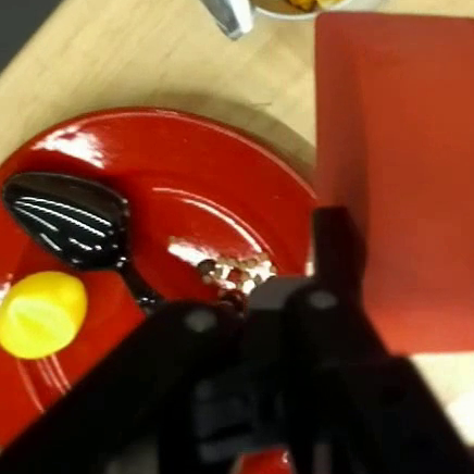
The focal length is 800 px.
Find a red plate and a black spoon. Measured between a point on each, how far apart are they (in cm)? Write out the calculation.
Red plate: at (210, 147), depth ≈ 43.4 cm
Black spoon: at (66, 219), depth ≈ 45.2 cm
Gap across the image ≈ 9.2 cm
Depth gap = 45.2 - 43.4 = 1.8 cm
Total distance = √(gap across the image² + depth gap²) = √(9.2² + 1.8²) = 9.4 cm
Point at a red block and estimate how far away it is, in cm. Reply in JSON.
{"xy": [435, 144], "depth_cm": 15.2}
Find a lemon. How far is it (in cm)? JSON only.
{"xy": [39, 314], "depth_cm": 46.2}
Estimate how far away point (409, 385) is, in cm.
9.7
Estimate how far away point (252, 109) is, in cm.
44.8
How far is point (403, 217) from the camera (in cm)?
14.9
